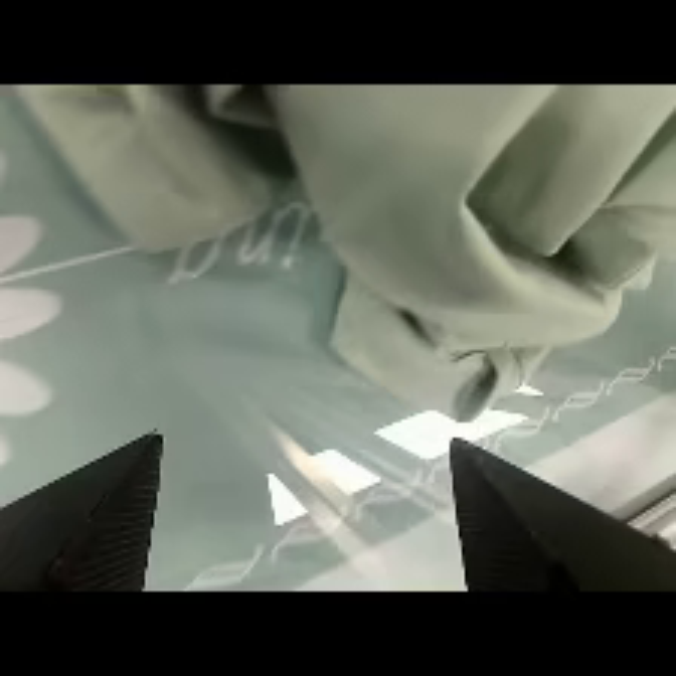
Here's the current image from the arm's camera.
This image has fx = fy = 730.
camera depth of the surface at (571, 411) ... 32 centimetres.
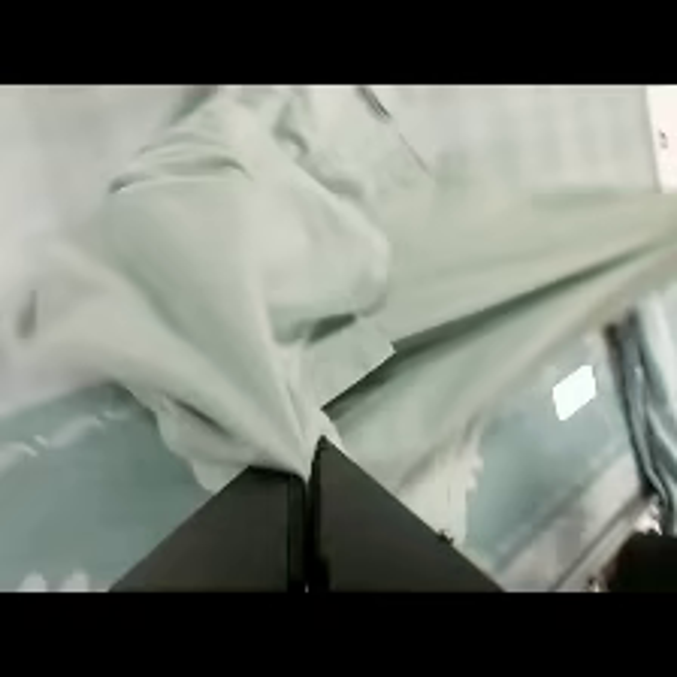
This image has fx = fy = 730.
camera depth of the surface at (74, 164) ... 34 centimetres.
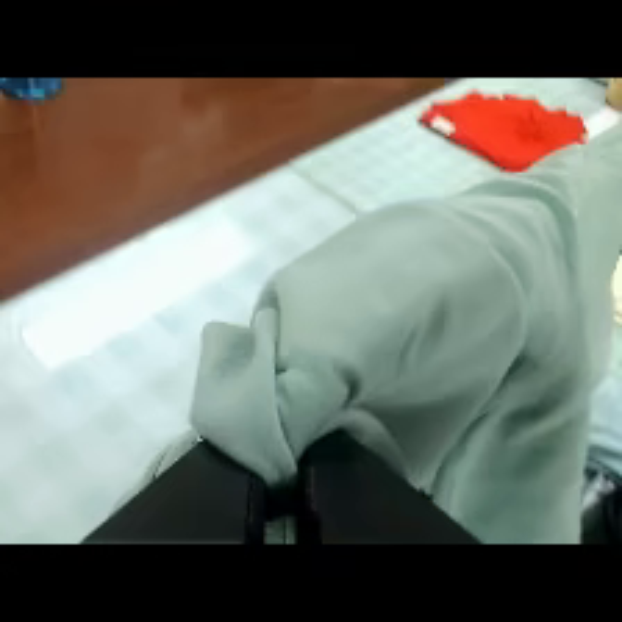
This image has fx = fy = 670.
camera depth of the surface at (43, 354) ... 78 centimetres.
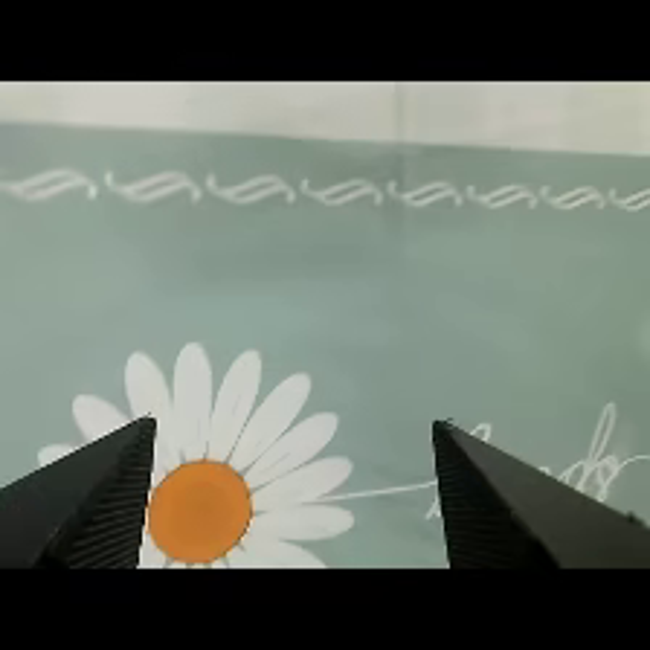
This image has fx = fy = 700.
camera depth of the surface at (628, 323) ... 31 centimetres.
